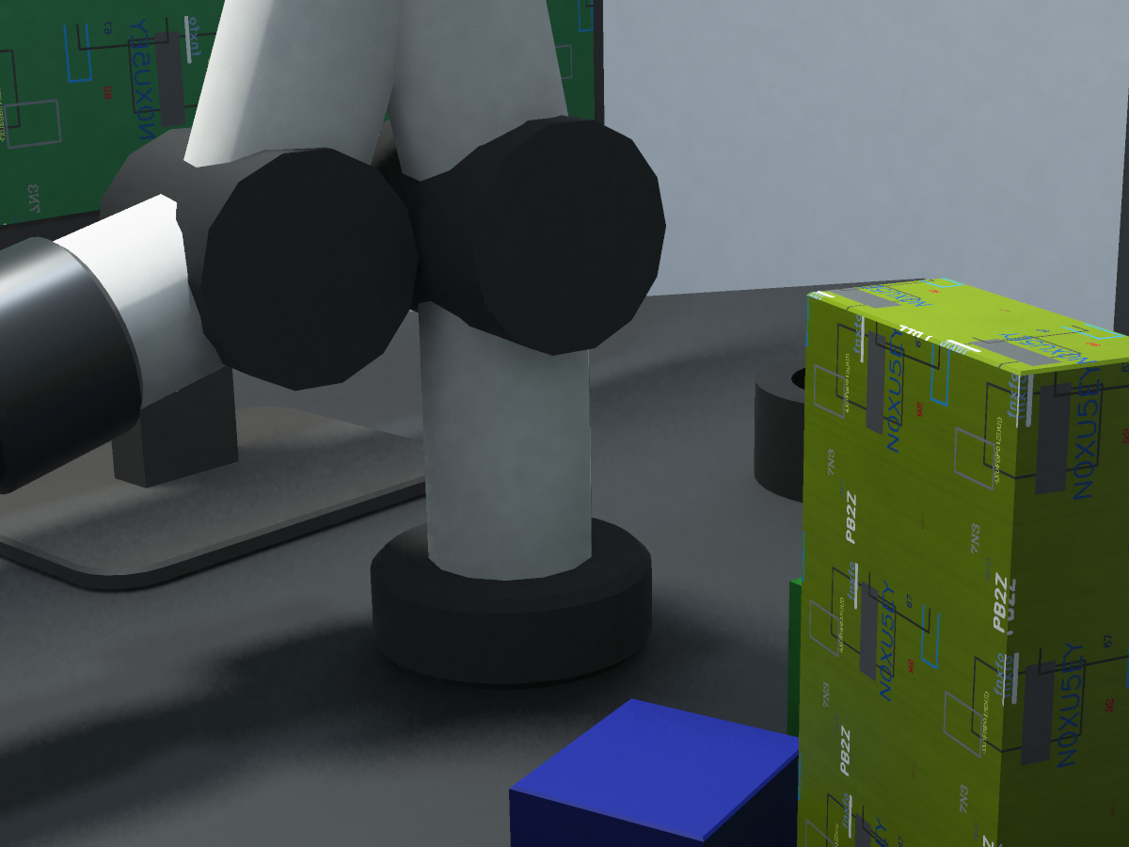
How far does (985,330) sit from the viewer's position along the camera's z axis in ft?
1.401

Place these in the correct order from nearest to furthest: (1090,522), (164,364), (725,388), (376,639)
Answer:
1. (1090,522)
2. (164,364)
3. (376,639)
4. (725,388)

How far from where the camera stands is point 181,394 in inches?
34.68

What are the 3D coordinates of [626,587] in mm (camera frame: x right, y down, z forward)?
(22, 60, 679)

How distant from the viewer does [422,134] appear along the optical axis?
2.084 ft

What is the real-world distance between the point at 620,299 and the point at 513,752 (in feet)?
0.530

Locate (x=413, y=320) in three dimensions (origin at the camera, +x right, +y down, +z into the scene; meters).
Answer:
(-0.102, -0.069, 1.256)

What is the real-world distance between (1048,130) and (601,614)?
341.5 cm

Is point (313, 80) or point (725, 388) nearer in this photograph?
point (313, 80)

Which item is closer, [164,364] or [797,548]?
[164,364]

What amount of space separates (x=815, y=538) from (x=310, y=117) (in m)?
0.237

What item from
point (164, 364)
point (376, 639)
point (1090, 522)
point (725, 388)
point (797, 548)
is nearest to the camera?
point (1090, 522)

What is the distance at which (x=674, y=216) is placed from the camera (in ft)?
14.764

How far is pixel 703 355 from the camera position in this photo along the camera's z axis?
3.761 feet

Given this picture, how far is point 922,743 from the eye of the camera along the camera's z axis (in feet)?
1.461

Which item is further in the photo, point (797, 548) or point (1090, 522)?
point (797, 548)

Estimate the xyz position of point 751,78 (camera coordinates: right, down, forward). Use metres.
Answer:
(0.429, -0.792, 4.279)

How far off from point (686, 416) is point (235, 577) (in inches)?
12.36

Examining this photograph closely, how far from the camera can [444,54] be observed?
61.9 centimetres

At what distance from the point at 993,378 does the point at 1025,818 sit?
10.2 centimetres

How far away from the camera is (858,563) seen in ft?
1.522

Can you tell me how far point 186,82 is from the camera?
2.759 feet

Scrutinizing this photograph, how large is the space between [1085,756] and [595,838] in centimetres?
14.5
